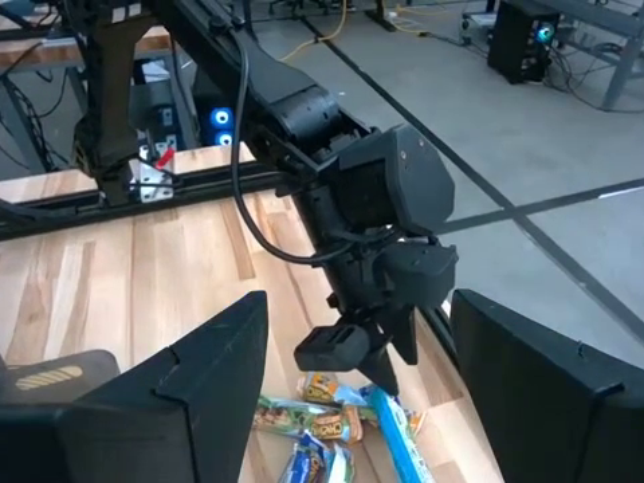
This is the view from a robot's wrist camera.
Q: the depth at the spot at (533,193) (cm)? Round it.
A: About 220 centimeters
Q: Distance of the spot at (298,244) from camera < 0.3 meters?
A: No
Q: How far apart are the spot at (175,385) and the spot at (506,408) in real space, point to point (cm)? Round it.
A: About 6 centimeters
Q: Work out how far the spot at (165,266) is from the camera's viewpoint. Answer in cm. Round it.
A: About 63 centimeters
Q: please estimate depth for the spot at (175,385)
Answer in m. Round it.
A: About 0.06 meters
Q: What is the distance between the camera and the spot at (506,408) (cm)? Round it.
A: About 8 centimeters
